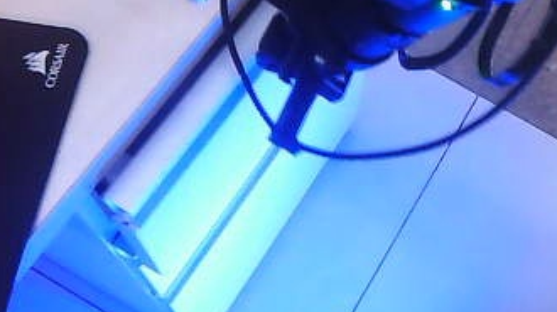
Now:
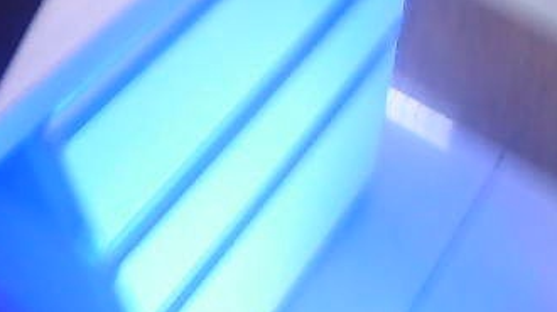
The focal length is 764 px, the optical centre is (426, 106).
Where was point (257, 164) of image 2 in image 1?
[253, 152]
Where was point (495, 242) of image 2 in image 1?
[471, 175]
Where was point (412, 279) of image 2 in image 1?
[396, 211]
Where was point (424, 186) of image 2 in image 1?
[406, 124]
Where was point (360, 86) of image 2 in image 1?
hidden
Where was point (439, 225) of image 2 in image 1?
[420, 161]
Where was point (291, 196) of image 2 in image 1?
[283, 162]
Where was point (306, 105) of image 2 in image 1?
hidden
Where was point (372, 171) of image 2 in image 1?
[357, 112]
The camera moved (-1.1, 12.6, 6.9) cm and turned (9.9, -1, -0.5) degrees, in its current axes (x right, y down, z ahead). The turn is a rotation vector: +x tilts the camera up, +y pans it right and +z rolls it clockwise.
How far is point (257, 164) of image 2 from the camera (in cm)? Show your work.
In image 1: (253, 152)
Lens distortion: small
Without the rotation = (253, 152) rotated by (-9.9, 1, 0.5) degrees = (262, 285)
Parallax in y = 285 - 164 = 121 px
Pixels from centre = 285 - 106 = 179 px
Depth = (focal length * move down - pixels from centre * move ahead) / parallax = (764 * 12.6 - 179 * 6.9) / 121 = (9626.4 - 1235.1) / 121 = 8391.3 / 121 = 69.3 cm
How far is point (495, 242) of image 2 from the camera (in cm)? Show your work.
In image 1: (471, 175)
Lens distortion: small
Without the rotation = (471, 175) rotated by (-9.9, 1, 0.5) degrees = (485, 312)
Parallax in y = 312 - 242 = 70 px
Pixels from centre = 312 - 106 = 206 px
Depth = (focal length * move down - pixels from centre * move ahead) / parallax = (764 * 12.6 - 206 * 6.9) / 70 = (9626.4 - 1421.4) / 70 = 8205 / 70 = 117.2 cm
